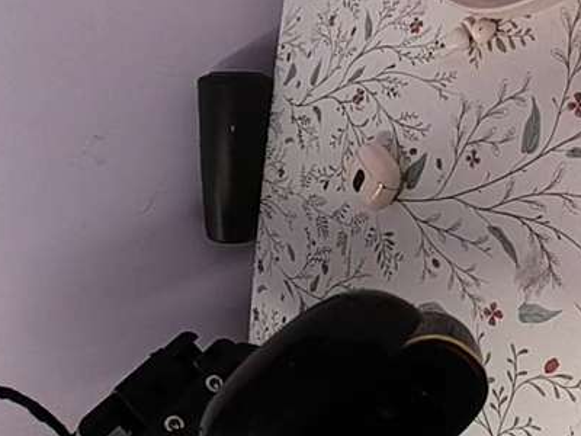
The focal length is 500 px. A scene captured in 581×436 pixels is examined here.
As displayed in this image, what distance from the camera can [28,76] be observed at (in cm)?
54.1

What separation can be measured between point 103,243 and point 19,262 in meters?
0.117

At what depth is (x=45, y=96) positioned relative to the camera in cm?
55.6

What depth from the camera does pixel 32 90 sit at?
0.547 m

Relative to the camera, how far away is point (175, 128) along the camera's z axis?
638 mm

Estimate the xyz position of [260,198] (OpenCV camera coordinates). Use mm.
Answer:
(-37, -24, 617)

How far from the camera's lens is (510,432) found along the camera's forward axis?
27.0cm

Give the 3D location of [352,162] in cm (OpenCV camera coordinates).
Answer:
(5.1, -4.6, 40.5)

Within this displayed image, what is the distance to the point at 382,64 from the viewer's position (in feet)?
1.326

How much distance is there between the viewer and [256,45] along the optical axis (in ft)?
2.177

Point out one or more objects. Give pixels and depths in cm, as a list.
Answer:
- white earbud case (376,175): 37.4 cm
- open case (344,410): 8.7 cm

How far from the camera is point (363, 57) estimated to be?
43.1 centimetres

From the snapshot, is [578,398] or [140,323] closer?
[578,398]

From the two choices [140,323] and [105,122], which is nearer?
[105,122]

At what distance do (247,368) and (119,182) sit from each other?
57.8 cm

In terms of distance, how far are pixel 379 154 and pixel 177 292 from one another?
406 millimetres

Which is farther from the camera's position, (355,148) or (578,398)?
(355,148)

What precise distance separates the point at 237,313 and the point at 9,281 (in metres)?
0.333
